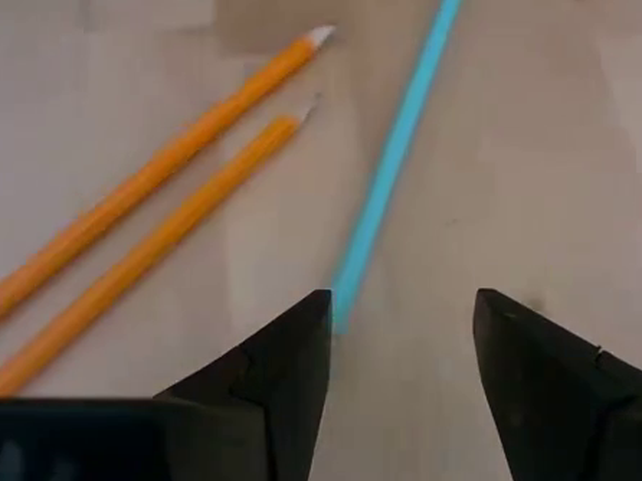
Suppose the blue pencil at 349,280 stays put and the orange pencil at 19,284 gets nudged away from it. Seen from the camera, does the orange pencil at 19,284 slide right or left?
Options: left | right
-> left
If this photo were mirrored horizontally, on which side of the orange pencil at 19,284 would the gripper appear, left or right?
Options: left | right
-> left
